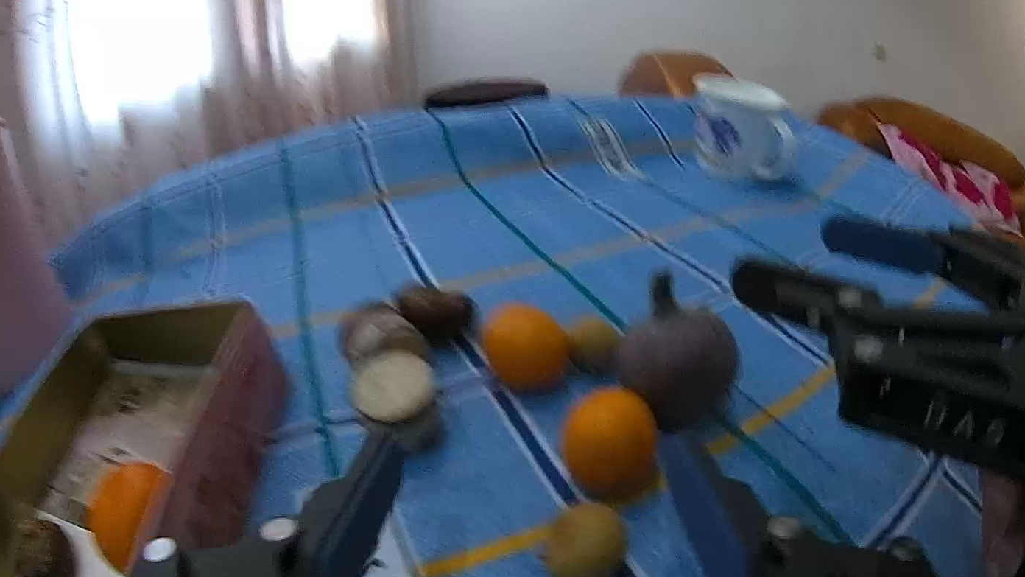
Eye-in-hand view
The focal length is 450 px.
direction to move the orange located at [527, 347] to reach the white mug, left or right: right
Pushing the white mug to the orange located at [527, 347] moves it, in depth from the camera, closer
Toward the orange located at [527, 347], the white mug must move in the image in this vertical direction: down.
